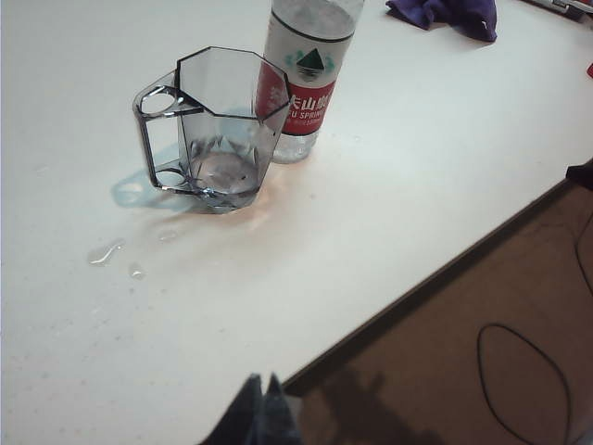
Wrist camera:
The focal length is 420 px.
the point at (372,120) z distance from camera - 48 centimeters
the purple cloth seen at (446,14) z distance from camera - 65 centimeters
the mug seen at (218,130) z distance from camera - 29 centimeters
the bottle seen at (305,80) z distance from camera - 33 centimeters
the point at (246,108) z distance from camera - 35 centimeters
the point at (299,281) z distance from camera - 33 centimeters
